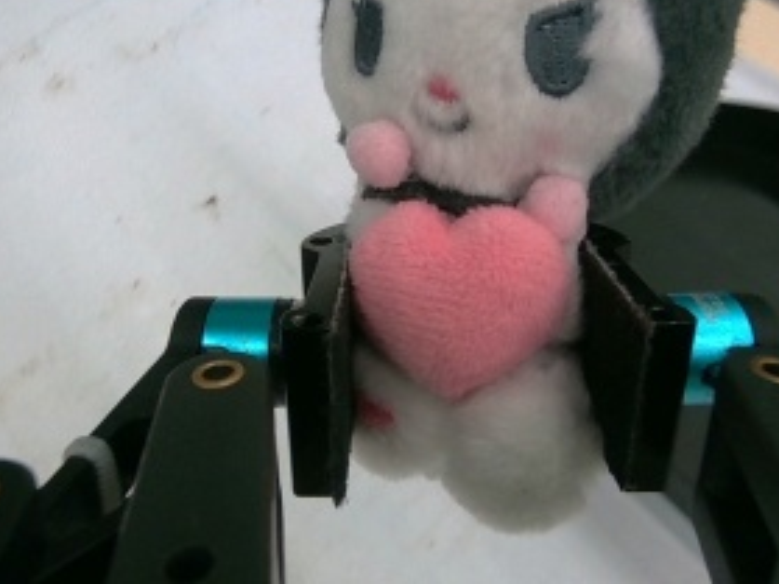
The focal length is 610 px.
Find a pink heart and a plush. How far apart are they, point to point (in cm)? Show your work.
Pink heart: at (462, 300), depth ~ 8.1 cm
Plush: at (476, 191), depth ~ 8.5 cm
Gap in the image plane ~ 1.5 cm
Depth gap = 8.5 - 8.1 = 0.4 cm
Straight-line distance = sqrt(gap in the image plane**2 + depth gap**2) = sqrt(1.5**2 + 0.4**2) = 1.6 cm
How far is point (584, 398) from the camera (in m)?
0.089
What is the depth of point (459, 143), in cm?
8.3
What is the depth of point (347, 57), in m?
0.085
